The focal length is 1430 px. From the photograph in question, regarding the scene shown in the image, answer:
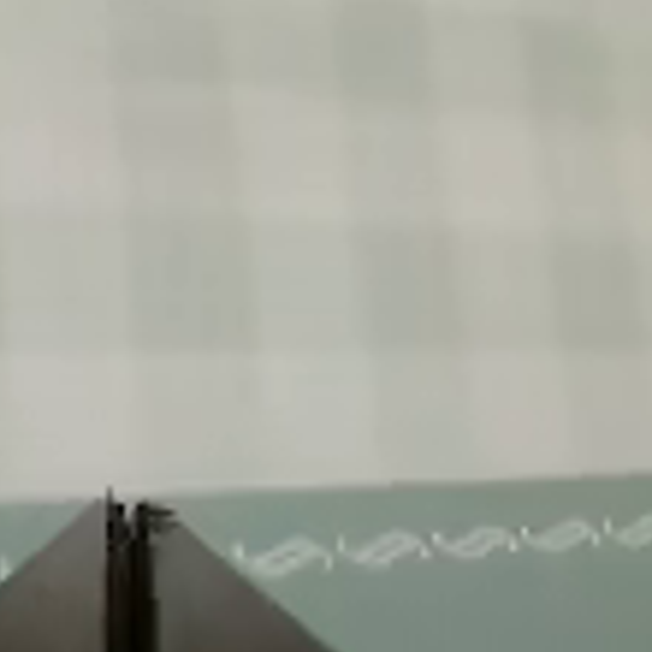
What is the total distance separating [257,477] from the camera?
39.5cm

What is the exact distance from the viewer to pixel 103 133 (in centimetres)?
38.9

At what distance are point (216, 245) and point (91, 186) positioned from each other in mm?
41

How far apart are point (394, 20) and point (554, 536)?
0.553ft

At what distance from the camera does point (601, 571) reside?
458 mm

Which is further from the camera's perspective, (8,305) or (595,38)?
(595,38)

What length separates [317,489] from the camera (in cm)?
40.5

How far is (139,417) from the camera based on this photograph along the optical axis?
37.8 cm

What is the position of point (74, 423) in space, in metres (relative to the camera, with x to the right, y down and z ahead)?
(-0.065, 0.026, 0.367)

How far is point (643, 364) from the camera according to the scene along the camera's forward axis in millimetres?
486

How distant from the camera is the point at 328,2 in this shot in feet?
1.451

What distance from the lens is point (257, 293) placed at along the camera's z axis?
1.336 feet

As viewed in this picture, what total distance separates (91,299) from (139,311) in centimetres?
1.4

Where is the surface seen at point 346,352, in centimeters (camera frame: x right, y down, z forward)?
(0.6, 0.8, 42.0)

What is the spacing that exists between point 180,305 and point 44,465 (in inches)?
2.42

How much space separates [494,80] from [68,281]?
0.568ft

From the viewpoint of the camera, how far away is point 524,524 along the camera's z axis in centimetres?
44.5

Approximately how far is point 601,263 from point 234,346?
147 mm

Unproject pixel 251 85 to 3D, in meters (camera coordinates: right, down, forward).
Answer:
(-0.022, -0.071, 0.420)
